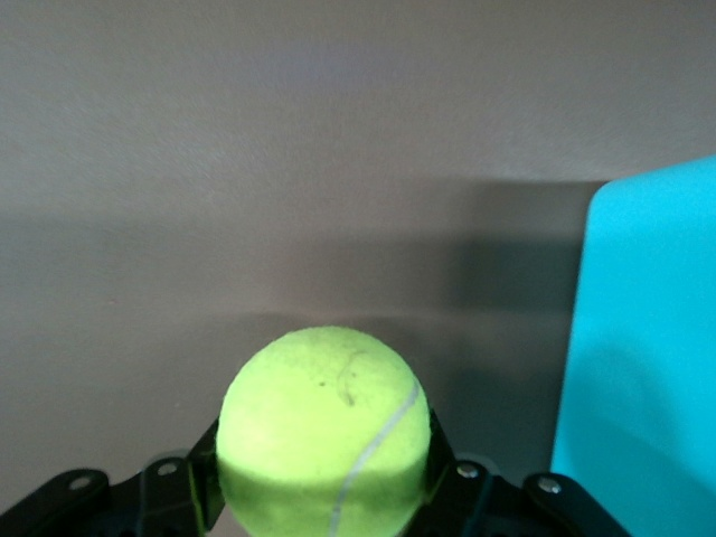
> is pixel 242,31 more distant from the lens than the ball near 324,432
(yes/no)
Yes
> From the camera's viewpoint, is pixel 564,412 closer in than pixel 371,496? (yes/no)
No
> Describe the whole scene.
A yellow-green tennis ball sits between the black fingers of a gripper at the bottom of the view. To the right is a bright blue object with a rounded corner, partly out of frame. Behind them is a plain grey surface with shadows on it.
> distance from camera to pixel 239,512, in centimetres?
Depth: 11.4 cm.
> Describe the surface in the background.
It is a plain, smooth-looking grey surface with soft shadows across it.
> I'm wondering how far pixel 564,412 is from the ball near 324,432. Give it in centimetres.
approx 11.8 cm
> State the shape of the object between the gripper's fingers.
Round, like a sphere
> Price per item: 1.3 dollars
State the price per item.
The price per item is 1.3 dollars.
